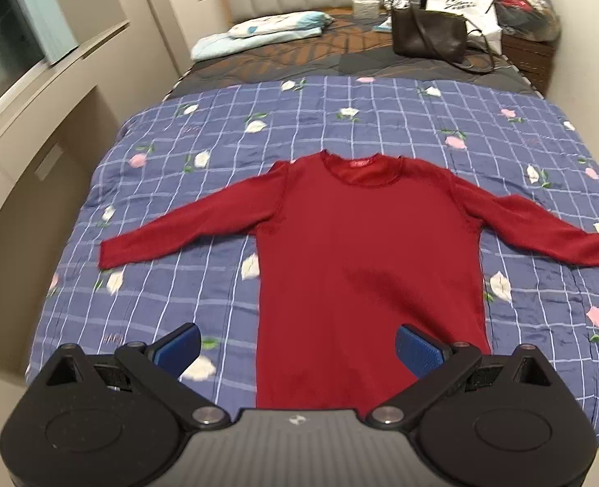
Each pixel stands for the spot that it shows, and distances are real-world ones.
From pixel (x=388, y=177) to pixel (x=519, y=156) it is 0.36 meters.
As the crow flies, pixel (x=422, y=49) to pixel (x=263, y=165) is 0.82 meters.
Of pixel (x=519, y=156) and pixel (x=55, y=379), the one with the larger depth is pixel (x=519, y=156).
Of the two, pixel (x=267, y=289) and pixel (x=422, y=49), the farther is pixel (x=422, y=49).
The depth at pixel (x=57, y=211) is 1.45 meters.
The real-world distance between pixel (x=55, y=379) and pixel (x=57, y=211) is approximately 1.99 meters.
